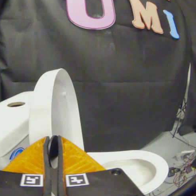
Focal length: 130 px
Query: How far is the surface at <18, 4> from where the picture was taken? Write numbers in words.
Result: forty centimetres
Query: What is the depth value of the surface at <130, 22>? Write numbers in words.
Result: sixty-three centimetres
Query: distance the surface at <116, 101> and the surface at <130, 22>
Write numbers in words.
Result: fifty-four centimetres
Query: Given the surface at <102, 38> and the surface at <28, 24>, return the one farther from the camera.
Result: the surface at <102, 38>
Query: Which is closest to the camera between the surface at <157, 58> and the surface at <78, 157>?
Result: the surface at <78, 157>
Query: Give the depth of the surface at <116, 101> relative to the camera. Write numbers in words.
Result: seventy-five centimetres
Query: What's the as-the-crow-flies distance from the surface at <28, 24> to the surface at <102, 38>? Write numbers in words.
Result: thirty-nine centimetres
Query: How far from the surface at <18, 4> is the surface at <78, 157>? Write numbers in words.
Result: seventy-six centimetres
